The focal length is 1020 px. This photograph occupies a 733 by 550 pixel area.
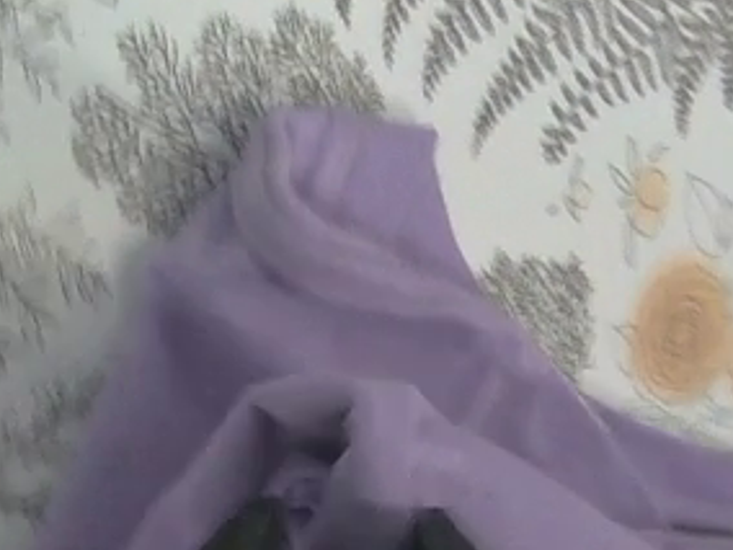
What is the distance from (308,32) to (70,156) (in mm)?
56

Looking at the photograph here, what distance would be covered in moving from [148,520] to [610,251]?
0.140 metres

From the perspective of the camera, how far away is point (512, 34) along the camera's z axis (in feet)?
0.797

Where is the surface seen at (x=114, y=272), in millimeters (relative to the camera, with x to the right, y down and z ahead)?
(-50, 0, 202)

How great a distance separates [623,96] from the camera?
26.3 centimetres

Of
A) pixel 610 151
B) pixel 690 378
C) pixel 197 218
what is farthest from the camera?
pixel 690 378

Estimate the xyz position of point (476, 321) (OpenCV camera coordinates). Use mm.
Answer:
(25, 11, 232)

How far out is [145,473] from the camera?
0.202 meters

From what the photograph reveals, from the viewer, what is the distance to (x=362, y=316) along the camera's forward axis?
220 mm

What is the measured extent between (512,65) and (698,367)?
0.107m

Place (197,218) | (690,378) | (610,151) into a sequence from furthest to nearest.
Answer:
(690,378) → (610,151) → (197,218)

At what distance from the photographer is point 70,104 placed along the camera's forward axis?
0.639ft

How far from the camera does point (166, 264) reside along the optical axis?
8.10 inches

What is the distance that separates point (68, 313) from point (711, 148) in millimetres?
177

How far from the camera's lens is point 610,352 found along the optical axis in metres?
0.272

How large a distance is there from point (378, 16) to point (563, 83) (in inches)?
2.11

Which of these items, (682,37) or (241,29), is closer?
(241,29)

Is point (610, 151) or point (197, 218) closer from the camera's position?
point (197, 218)

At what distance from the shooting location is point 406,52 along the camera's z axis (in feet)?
0.754

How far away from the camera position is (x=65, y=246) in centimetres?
19.7

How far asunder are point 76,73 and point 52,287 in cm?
4.0

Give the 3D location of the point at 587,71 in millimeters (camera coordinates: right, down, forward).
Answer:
(54, -49, 256)
